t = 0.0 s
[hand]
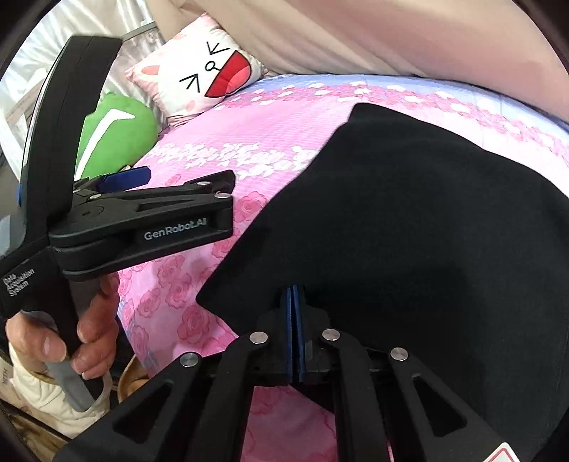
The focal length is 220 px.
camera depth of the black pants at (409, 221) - 13 cm.
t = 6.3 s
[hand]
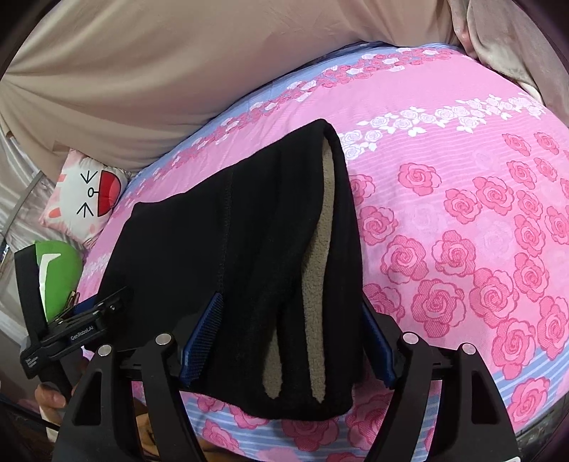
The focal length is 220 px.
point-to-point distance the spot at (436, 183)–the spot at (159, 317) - 25 cm.
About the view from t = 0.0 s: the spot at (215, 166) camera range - 28 cm.
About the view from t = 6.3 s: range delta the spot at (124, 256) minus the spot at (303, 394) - 15 cm.
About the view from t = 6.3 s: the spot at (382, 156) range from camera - 17 cm.
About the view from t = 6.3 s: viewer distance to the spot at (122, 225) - 48 cm.
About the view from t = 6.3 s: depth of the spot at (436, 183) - 13 cm.
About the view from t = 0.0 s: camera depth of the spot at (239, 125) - 37 cm.
